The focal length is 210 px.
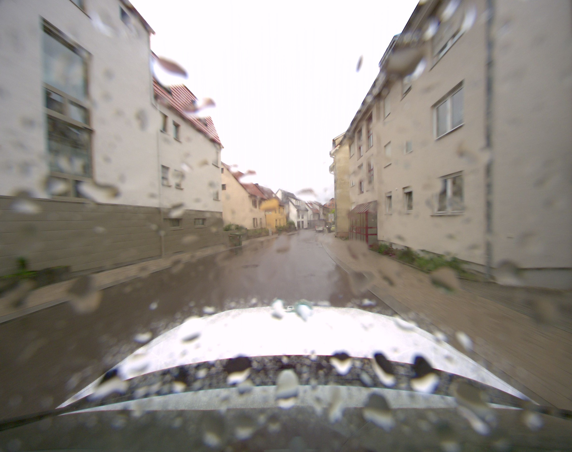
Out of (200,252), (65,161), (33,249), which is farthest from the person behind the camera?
(200,252)

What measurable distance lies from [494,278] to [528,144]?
352 centimetres

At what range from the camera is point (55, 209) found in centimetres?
666

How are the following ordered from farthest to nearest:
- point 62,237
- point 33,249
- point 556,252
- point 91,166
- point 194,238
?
1. point 194,238
2. point 91,166
3. point 62,237
4. point 33,249
5. point 556,252

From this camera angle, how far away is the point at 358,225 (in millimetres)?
14967

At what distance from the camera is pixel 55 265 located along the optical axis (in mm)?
6642

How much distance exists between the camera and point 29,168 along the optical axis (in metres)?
6.09

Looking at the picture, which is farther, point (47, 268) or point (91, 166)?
point (91, 166)

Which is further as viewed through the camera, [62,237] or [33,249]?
[62,237]

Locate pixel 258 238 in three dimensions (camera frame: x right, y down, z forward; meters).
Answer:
(-4.06, 1.70, 27.86)

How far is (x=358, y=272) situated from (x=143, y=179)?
10447 mm

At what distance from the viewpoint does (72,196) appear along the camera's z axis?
29.2ft

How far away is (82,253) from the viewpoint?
746 centimetres

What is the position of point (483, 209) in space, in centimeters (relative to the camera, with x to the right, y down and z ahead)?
(535, -42, 593)

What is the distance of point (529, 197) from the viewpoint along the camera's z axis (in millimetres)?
5549

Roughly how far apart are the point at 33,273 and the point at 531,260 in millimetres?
13145

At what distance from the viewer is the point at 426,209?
337 inches

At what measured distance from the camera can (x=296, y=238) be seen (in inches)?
1016

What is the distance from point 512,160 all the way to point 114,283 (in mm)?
11303

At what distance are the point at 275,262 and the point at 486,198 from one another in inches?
281

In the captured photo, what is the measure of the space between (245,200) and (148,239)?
1840cm

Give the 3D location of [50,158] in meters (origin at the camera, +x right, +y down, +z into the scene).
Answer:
(-7.16, -1.95, 6.39)

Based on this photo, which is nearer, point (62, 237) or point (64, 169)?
point (62, 237)
